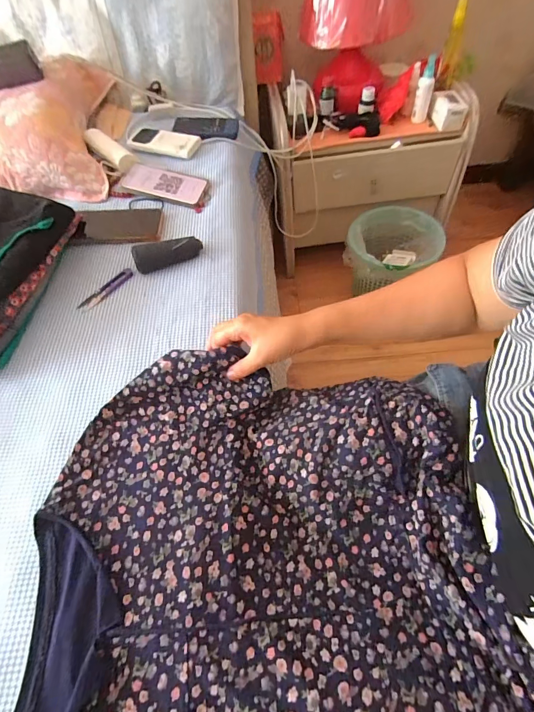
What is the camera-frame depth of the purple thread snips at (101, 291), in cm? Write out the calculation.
Edge pixels: (79, 309), (131, 269)
Actual span across the line of sight ~ 10.3 cm
Apparent span = sqrt((131 - 79)**2 + (309 - 269)**2) = 66 px
Focal length ~ 360 px
Distance from the camera = focal length * actual span / apparent span = 360 * 10.3 / 66 = 56.2 cm
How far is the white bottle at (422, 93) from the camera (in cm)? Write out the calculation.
Edge pixels: (433, 54), (417, 123)
Actual span across the line of sight ~ 17.8 cm
Apparent span = sqrt((433 - 417)**2 + (123 - 54)**2) = 71 px
Distance from the camera = focal length * actual span / apparent span = 360 * 17.8 / 71 = 90.3 cm
